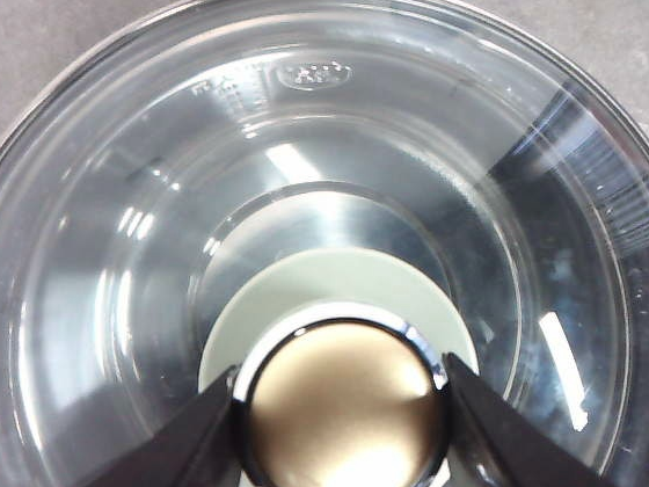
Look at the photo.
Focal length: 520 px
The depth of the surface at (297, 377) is 97 mm.
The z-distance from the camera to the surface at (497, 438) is 80 mm.
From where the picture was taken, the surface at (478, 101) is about 184 mm away.
